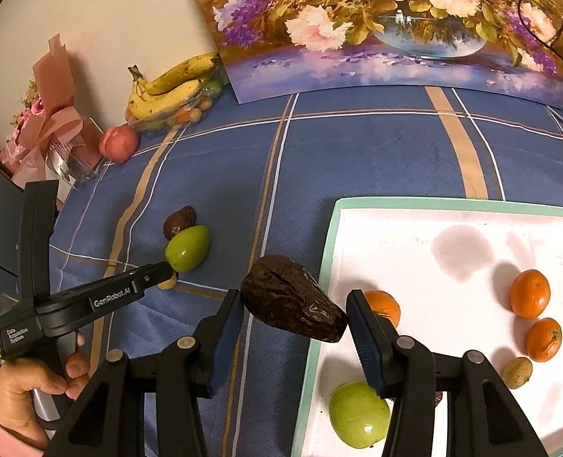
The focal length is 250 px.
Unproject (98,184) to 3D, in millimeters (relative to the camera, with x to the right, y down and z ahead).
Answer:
(-400, -96, 428)

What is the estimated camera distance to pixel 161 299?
236mm

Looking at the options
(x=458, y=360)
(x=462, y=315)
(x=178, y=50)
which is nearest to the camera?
(x=458, y=360)

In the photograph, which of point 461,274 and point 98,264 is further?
point 98,264

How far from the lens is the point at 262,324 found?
0.636ft

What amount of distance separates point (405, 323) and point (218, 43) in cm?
41.2

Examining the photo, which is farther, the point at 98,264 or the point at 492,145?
the point at 98,264

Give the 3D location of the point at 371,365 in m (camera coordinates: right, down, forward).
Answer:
(0.030, 0.046, 0.070)

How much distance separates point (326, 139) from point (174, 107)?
0.886ft

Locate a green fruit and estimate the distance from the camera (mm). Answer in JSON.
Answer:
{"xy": [360, 415], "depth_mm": 110}

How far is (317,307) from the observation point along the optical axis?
0.327 feet

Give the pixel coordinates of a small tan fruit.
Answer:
(518, 373)

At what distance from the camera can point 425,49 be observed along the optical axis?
0.22 m

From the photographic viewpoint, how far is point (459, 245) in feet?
0.55

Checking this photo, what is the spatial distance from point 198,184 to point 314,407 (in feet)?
0.89

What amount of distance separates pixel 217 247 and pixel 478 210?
0.801ft

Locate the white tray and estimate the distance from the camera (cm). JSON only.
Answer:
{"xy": [456, 237], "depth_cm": 17.0}

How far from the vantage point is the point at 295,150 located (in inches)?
10.52

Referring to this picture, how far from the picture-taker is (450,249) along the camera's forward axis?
16.8cm

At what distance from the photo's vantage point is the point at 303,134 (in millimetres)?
277

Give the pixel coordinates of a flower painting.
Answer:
(387, 18)
